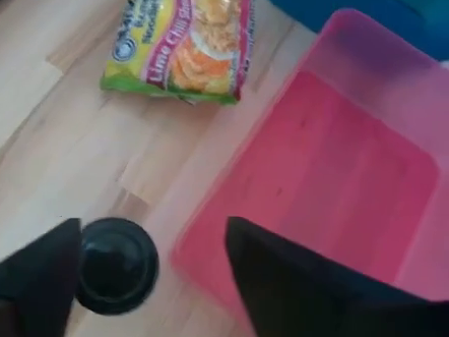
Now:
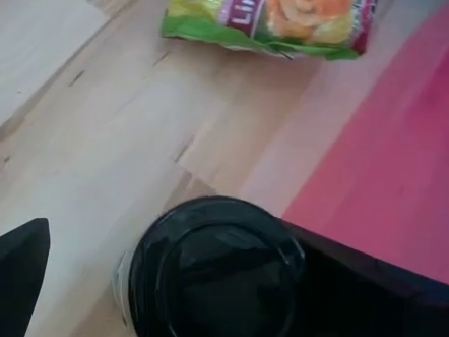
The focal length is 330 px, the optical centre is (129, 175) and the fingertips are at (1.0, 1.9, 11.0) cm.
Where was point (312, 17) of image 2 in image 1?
[203, 76]
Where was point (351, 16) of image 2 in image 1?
[229, 76]
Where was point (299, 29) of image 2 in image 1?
[195, 84]
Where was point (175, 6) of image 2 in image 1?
[110, 68]
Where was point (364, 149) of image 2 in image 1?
[253, 164]
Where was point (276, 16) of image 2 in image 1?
[179, 76]
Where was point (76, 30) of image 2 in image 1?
[38, 85]
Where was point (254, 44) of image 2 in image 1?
[167, 93]
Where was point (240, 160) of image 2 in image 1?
[162, 177]
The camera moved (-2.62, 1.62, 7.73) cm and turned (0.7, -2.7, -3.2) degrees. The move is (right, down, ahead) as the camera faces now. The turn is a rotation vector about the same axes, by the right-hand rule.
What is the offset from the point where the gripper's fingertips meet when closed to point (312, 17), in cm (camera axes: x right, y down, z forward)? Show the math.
Match in image 1: (203, 76)
Lens distortion: small
With the camera's turn undone = (203, 76) rotated by (-0.7, 2.7, 3.2) degrees = (225, 84)
Shift in x = 225 - 312 = -87 px
Pixels from centre = 225 - 129 = 96 px
Depth = (focal length * move right - pixels from centre * move ahead) / shift = (330 * (-2.62) - 96 * 7.73) / (-87) = (-864.6 - 742.08) / (-87) = -1606.68 / (-87) = 18.5 cm
Right of the camera ~ 10.4 cm
Down from the camera ~ -9.0 cm
From the fingertips = (right, down, depth) - fingertips = (10.4, -9.0, 18.5) - (1.0, 1.9, 11.0) = (9.4, -10.9, 7.5) cm
Would the fingertips close on that exact spot? no
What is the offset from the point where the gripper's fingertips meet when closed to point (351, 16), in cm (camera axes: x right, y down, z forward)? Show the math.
Match in image 1: (229, 76)
Lens distortion: small
With the camera's turn undone = (229, 76) rotated by (-0.7, 2.7, 3.2) degrees = (251, 85)
Shift in x = 251 - 351 = -100 px
Pixels from centre = 251 - 129 = 122 px
Depth = (focal length * move right - pixels from centre * move ahead) / shift = (330 * (-2.62) - 122 * 7.73) / (-100) = (-864.6 - 943.06) / (-100) = -1807.66 / (-100) = 18.1 cm
Right of the camera ~ 12.4 cm
Down from the camera ~ -8.8 cm
From the fingertips = (right, down, depth) - fingertips = (12.4, -8.8, 18.1) - (1.0, 1.9, 11.0) = (11.4, -10.7, 7.1) cm
Would the fingertips close on that exact spot? no
